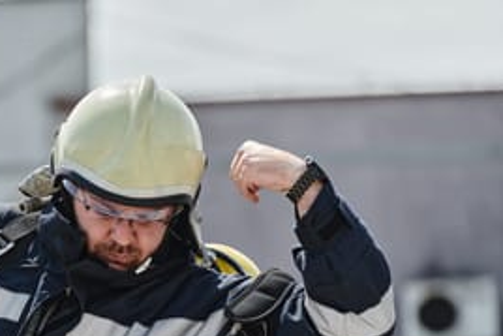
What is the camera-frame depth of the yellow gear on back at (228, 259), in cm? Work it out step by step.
Opposite edges: (204, 251), (260, 272)
Physical span parallel to the image plane ≈ 13.2 cm
Apparent span = √((260 - 204)² + (272 - 251)²) = 60 px
Focal length ≈ 3430 px
Distance from the camera = focal length · physical span / apparent span = 3430 · 13.2 / 60 = 754.6 cm
